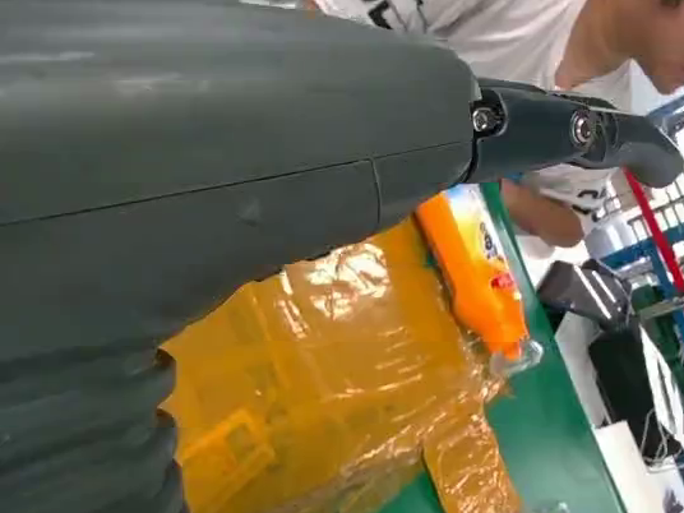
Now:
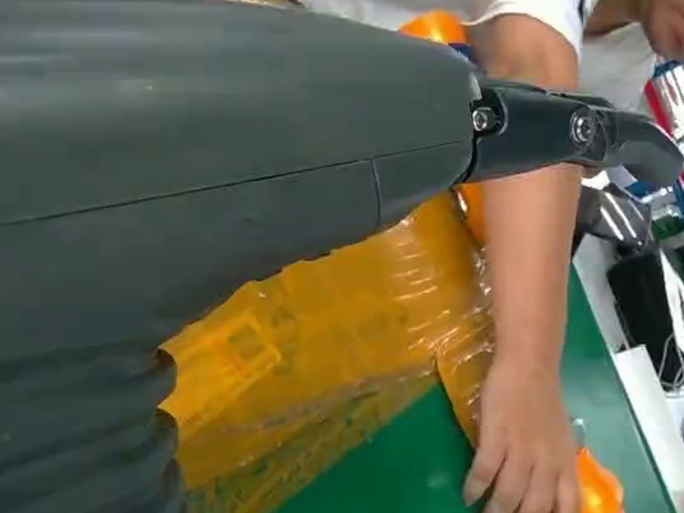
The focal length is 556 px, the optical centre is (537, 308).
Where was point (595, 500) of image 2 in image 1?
out of view
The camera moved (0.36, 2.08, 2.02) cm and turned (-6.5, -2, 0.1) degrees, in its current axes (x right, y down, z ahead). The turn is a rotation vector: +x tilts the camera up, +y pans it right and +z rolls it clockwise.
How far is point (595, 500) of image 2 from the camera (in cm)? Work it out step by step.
Match in image 1: out of view, so can't triangulate
Estimated depth ≈ 51.9 cm
